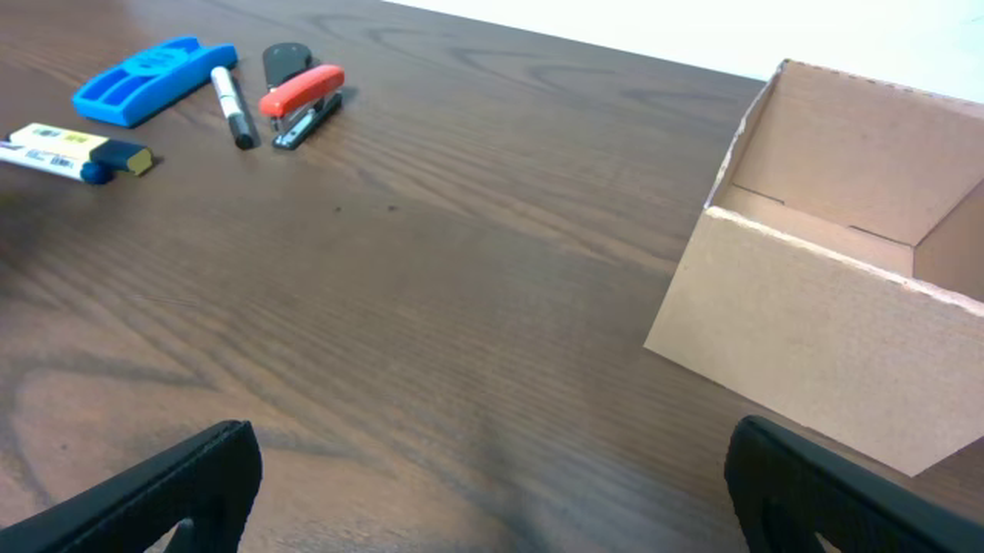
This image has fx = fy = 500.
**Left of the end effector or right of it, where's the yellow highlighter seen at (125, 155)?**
left

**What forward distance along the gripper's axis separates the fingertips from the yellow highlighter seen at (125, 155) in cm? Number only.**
28.9

